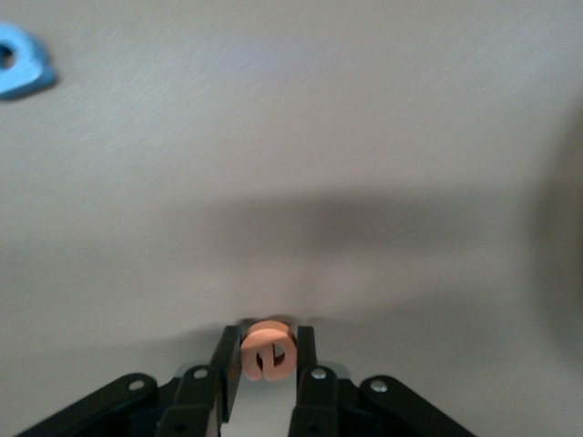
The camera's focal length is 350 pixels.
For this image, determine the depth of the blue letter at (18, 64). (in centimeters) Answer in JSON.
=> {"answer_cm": 13.8}
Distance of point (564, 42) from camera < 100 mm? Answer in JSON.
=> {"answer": false}
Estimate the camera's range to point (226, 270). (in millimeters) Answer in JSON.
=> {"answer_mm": 164}
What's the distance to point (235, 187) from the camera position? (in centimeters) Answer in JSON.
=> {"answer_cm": 15.8}
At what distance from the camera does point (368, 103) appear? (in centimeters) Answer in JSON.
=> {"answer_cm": 15.4}
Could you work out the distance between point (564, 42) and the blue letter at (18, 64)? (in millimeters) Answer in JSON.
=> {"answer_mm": 228}
